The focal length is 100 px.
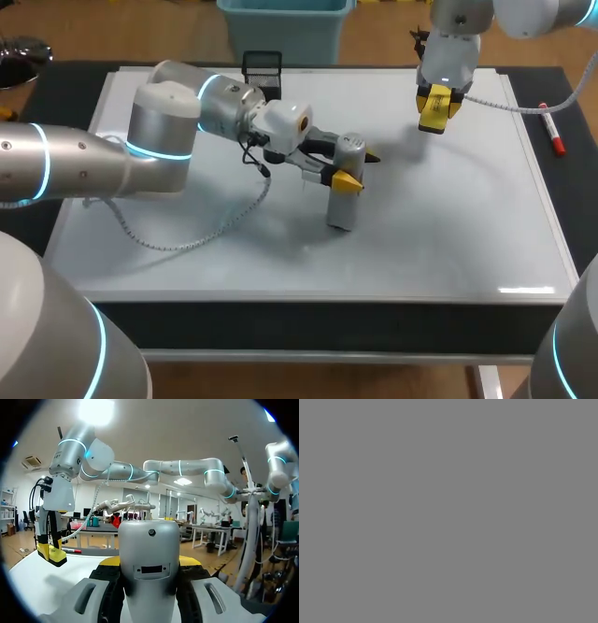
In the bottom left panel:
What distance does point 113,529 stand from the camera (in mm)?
1448

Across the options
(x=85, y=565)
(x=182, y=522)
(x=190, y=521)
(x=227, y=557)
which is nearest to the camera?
(x=85, y=565)

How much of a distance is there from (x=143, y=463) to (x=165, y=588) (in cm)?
321.5

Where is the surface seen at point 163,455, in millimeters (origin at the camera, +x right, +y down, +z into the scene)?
(309, -1598, 2311)

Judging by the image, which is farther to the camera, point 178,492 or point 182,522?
point 178,492

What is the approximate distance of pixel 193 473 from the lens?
49.2 centimetres

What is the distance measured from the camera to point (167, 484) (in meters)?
4.518

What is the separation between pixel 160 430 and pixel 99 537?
3.964 meters

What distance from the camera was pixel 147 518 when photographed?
220.4 centimetres

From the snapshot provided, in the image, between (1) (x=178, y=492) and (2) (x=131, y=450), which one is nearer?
(2) (x=131, y=450)

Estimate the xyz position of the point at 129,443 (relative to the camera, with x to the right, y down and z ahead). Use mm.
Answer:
(-534, -1678, 1855)

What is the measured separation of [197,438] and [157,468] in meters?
1.868

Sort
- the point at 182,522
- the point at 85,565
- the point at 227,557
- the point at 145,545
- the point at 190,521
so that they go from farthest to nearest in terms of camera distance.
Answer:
the point at 190,521 → the point at 182,522 → the point at 227,557 → the point at 85,565 → the point at 145,545

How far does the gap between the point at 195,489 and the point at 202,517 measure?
1.873 metres

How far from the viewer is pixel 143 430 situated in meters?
1.426

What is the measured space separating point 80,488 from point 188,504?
5701 mm

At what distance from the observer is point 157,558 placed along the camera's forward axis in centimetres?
6.6

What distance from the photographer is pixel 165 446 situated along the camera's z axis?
191.1cm

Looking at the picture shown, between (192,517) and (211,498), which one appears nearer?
(211,498)

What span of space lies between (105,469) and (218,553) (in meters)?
3.129

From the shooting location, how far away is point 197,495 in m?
4.653

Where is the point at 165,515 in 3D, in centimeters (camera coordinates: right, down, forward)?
(63.0, 4.6, 464.6)

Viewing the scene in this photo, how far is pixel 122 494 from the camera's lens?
14.874 ft
